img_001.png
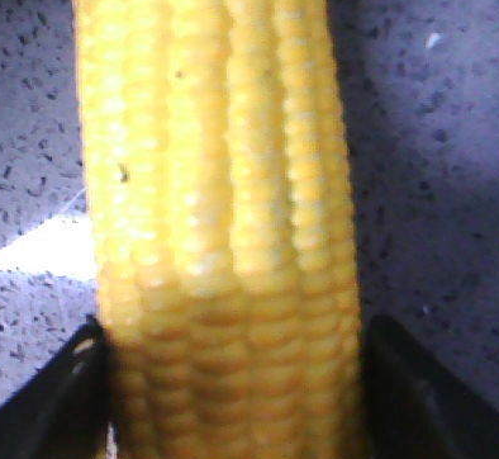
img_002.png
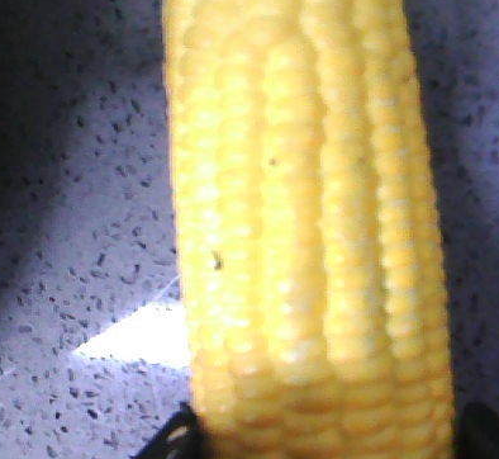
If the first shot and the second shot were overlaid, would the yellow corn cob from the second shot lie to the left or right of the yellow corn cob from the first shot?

Right.

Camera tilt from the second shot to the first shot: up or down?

Down.

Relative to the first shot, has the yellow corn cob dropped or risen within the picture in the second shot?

Dropped.

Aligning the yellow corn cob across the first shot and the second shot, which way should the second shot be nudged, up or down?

Up.

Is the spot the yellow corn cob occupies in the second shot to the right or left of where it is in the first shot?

Right.

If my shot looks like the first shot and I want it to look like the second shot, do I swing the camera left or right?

Left.

